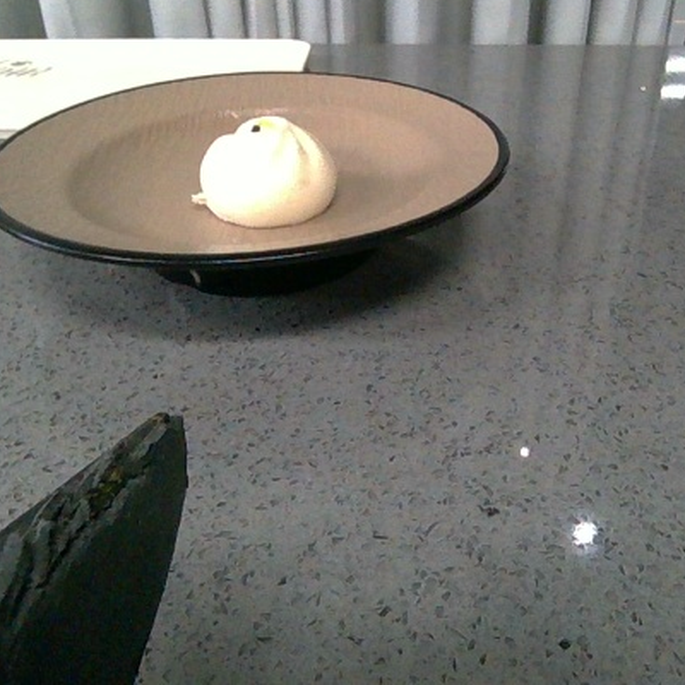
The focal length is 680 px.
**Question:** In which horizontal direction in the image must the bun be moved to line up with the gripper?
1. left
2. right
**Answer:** 2

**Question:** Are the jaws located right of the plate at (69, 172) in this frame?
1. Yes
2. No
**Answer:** 1

